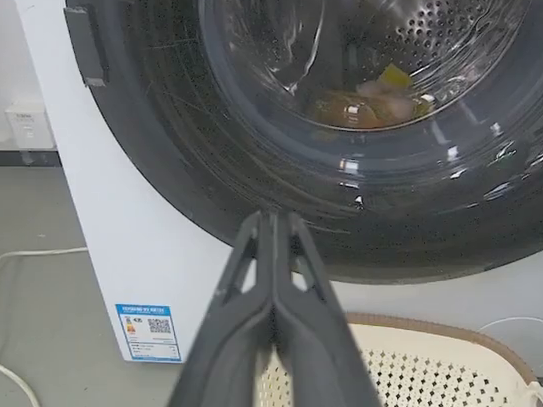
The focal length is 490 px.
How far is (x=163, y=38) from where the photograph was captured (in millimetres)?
395

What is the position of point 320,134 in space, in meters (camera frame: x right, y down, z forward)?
(0.048, -0.068, 0.484)

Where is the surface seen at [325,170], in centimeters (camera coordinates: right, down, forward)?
(5.3, -3.2, 48.1)

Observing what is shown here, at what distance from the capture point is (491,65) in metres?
0.429

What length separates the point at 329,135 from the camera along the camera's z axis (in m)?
0.485

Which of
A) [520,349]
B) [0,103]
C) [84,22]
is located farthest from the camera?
[0,103]

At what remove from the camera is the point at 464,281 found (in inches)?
21.12

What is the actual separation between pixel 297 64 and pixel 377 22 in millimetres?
80

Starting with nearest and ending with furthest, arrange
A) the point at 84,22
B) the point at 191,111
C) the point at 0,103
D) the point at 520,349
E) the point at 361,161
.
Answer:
the point at 84,22 < the point at 191,111 < the point at 361,161 < the point at 520,349 < the point at 0,103

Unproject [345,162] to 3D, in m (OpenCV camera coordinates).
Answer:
(0.074, -0.040, 0.488)

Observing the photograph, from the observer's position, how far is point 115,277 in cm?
58.0

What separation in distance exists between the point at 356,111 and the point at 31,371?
59.0cm

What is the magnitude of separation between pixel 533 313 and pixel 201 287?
387mm

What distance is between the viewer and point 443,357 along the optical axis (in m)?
0.561

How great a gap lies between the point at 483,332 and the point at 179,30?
1.569ft

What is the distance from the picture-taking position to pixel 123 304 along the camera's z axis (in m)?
0.606

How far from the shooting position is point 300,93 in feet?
1.531

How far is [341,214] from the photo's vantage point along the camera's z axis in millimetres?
457

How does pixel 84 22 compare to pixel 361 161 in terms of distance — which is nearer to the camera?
pixel 84 22

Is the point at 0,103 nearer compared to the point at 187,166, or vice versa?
the point at 187,166

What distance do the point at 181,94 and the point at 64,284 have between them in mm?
562

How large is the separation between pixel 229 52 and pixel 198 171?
0.110 metres

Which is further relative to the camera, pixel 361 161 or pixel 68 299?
pixel 68 299
